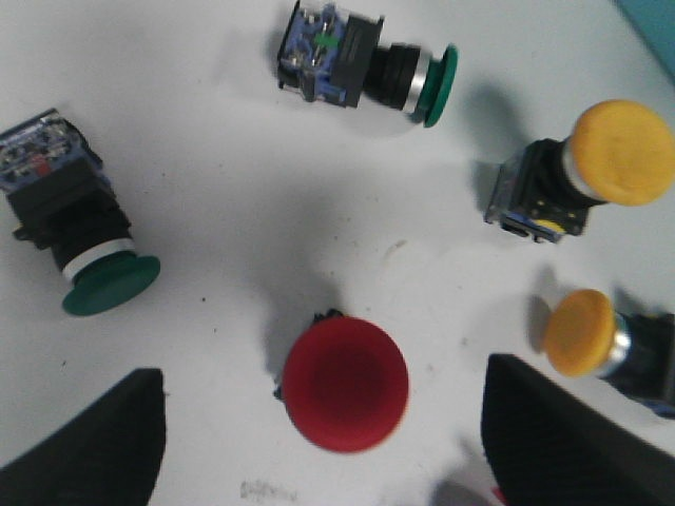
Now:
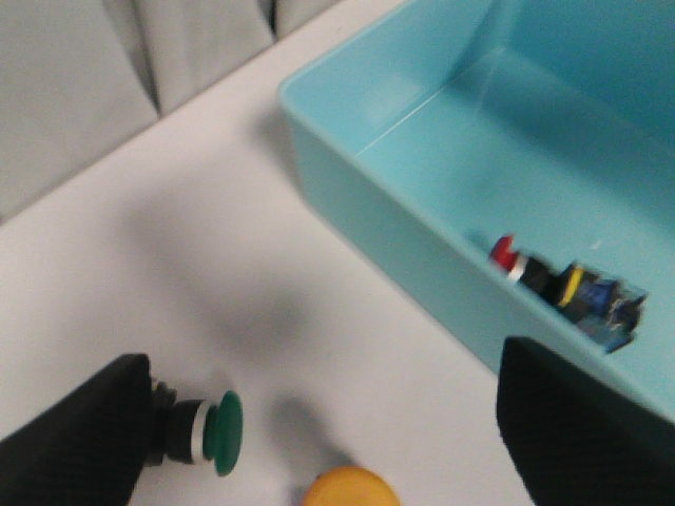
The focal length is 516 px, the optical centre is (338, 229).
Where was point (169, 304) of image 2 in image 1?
out of view
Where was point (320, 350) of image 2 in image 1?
[525, 43]
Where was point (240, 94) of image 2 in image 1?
out of view
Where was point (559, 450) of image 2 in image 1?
on the gripper
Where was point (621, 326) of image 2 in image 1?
out of view
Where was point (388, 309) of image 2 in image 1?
[603, 22]
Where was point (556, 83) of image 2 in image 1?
out of view
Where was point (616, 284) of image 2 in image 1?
out of view
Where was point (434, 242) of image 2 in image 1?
out of view
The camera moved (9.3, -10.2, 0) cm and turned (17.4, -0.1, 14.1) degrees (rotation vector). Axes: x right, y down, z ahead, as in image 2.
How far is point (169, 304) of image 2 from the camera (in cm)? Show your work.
Match in image 1: out of view, so can't triangulate
Estimated depth ≈ 30.4 cm
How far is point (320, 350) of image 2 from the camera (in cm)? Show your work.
Match in image 1: (525, 43)
Lens distortion: small
Corrected for the turn = (525, 43) rotated by (-17.4, 0.1, -14.1) degrees = (484, 169)
Disparity in y = 169 - 350 = -181 px
Pixels from centre = 169 - 229 = -60 px
Depth = (focal length · move down - pixels from centre · move ahead) / disparity = (516 · (-10.2) - (-60) · 0) / (-181) = (-5263.2 - 0) / (-181) = -5263.2 / (-181) = 29.1 cm
